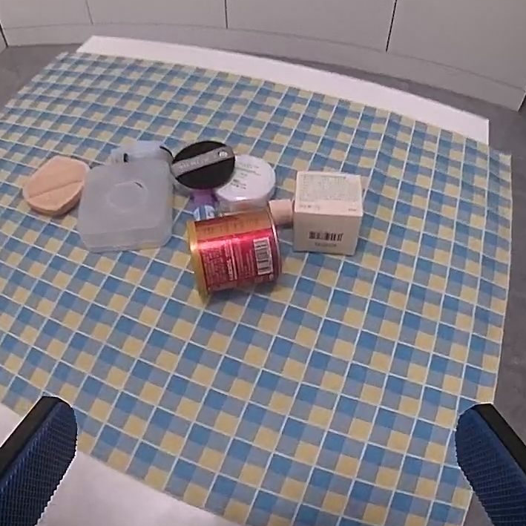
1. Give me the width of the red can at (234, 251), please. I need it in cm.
6 cm
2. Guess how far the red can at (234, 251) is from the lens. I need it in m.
0.31 m
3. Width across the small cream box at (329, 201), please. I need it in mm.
51 mm
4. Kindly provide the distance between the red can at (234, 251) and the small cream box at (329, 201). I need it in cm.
8 cm
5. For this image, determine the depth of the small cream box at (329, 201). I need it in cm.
34 cm
